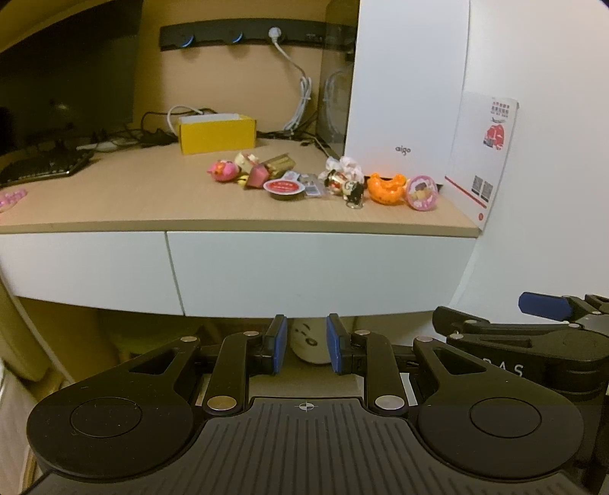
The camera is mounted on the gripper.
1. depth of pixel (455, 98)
15.3 inches
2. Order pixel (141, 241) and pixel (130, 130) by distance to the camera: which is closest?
Pixel (141, 241)
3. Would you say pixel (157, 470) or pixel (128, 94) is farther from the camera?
Pixel (128, 94)
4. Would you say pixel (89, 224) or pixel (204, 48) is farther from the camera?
Pixel (204, 48)
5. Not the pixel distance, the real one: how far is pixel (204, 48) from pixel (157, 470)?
33.1 inches
